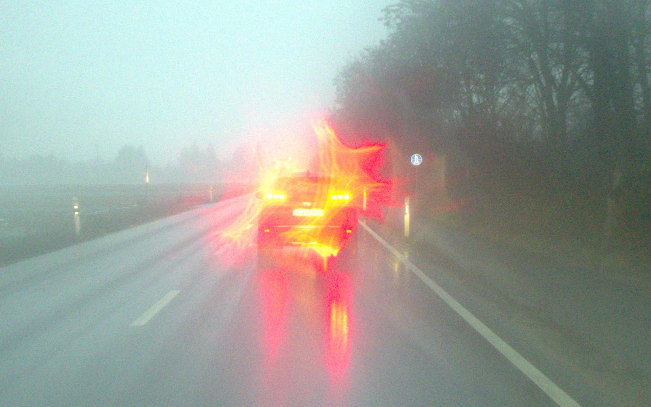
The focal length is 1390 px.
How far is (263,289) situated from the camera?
2298cm

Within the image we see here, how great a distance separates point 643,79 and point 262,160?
26884mm

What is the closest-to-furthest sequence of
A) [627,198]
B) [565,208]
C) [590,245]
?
1. [627,198]
2. [590,245]
3. [565,208]

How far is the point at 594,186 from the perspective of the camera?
109 feet

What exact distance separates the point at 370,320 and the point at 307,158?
9.44 ft

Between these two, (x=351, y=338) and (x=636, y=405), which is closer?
(x=636, y=405)

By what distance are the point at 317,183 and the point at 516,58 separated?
24439mm

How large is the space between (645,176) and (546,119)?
12.7m

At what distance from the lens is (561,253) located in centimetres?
3257

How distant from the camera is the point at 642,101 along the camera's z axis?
47173 millimetres

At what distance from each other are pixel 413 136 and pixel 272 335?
5453 centimetres

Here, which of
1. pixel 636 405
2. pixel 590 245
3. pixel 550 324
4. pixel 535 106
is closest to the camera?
pixel 636 405

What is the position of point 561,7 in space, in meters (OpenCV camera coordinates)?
(7.57, -6.26, 44.50)

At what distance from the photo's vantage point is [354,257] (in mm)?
23080

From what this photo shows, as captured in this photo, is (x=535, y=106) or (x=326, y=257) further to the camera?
(x=535, y=106)

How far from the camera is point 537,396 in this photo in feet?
32.6

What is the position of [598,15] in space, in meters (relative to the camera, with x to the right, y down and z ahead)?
(8.85, -6.04, 44.93)

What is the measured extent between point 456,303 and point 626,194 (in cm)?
1230

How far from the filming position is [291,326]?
75.2 ft

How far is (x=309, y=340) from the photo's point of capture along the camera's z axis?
22.9 meters

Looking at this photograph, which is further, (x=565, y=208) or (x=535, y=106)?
(x=535, y=106)

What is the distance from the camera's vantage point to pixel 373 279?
23.0 m

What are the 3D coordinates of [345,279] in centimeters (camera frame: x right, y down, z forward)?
(33, 125, 2292)
